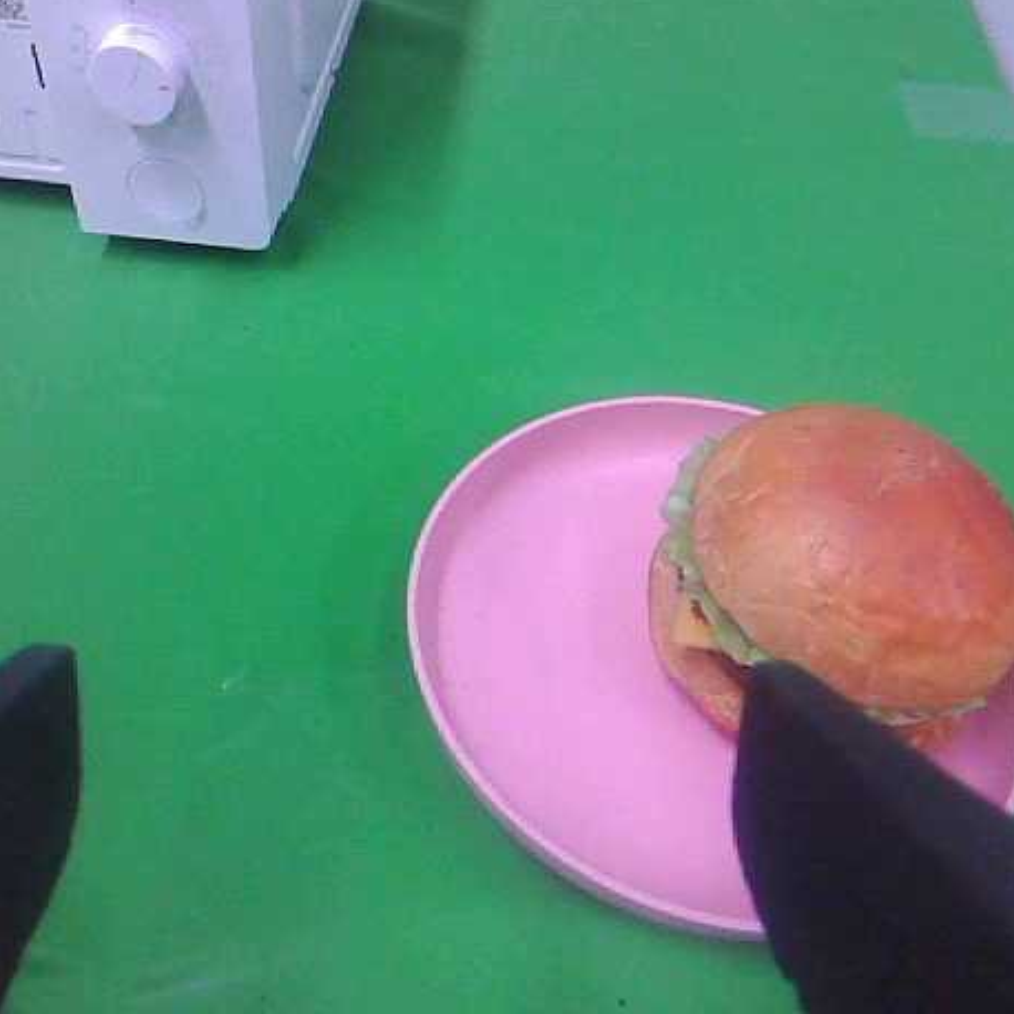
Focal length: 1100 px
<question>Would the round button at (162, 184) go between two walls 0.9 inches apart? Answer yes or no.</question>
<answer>no</answer>
